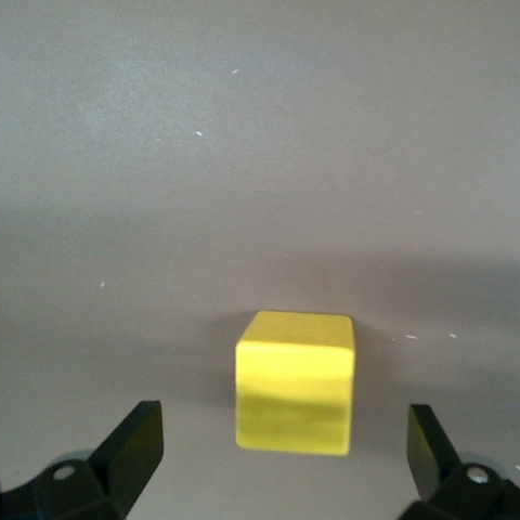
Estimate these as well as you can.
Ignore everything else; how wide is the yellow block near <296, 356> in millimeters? The yellow block near <296, 356> has a width of 49 millimetres.
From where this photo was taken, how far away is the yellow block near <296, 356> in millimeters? The distance from the camera to the yellow block near <296, 356> comes out to 174 millimetres.
